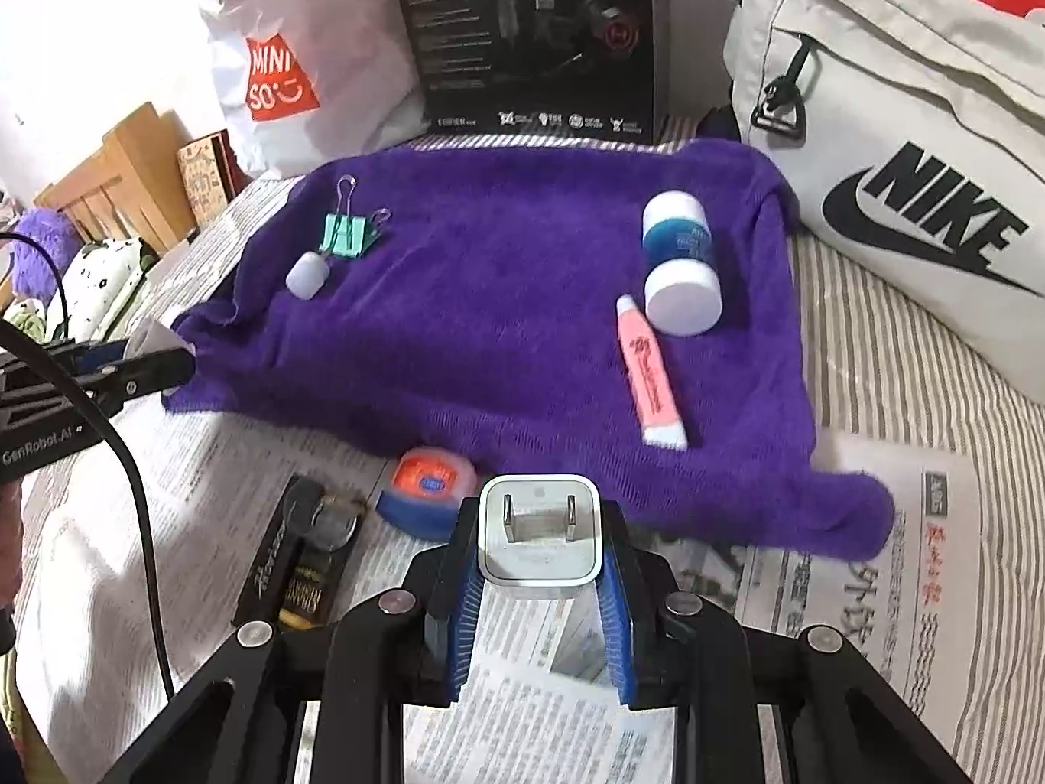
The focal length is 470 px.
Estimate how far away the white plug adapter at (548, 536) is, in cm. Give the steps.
Physical size ≈ 2.7 cm
Edge pixels: (478, 536), (602, 536)
Apparent size = 602 - 478 = 124 px
Distance from the camera = focal length · physical size / apparent size = 470 · 2.7 / 124 = 10.2 cm
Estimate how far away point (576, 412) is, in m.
0.20
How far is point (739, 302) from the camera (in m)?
0.22
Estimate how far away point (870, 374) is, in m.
0.20
